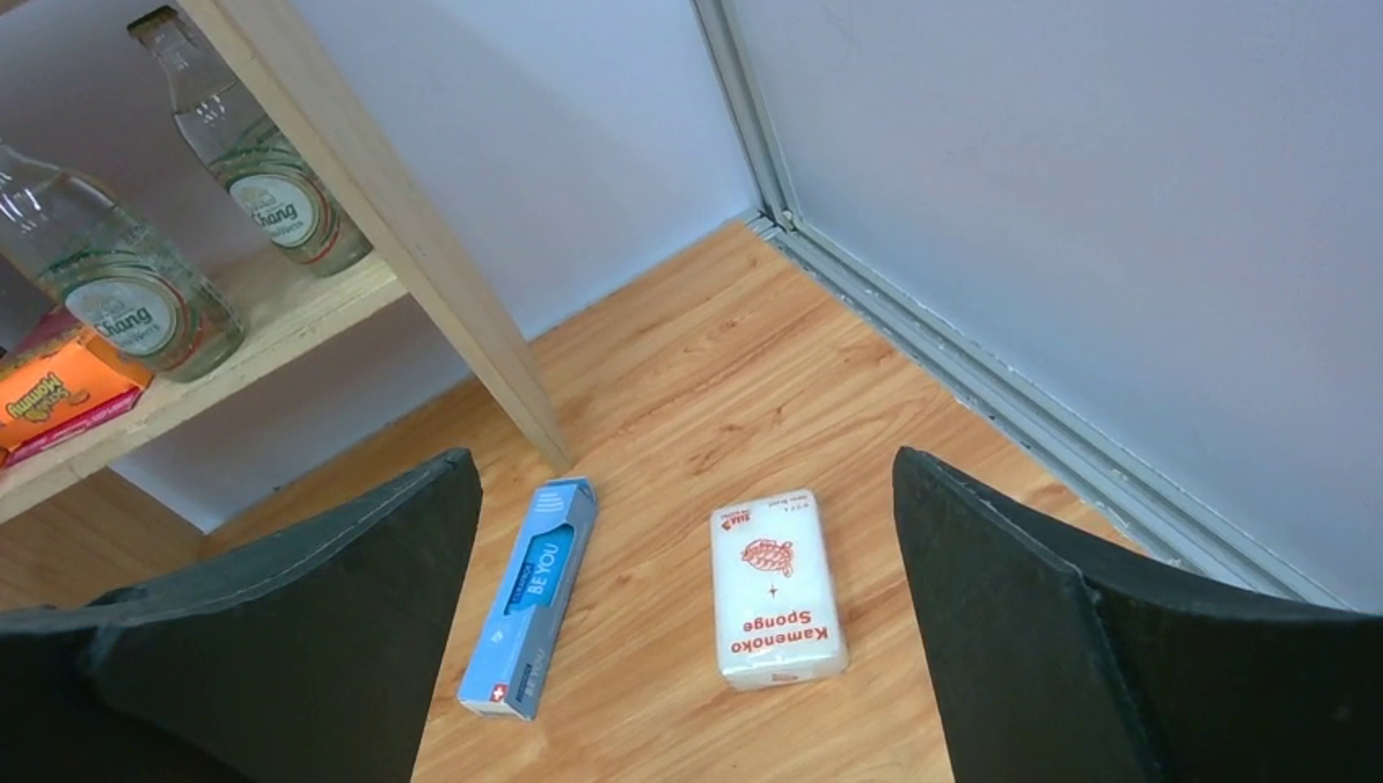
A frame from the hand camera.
In real life, the blue box is about 6.5 inches long.
Measured across, the blue box comes to 1.8 inches.
The blue box has a depth from the camera of 16.8 inches.
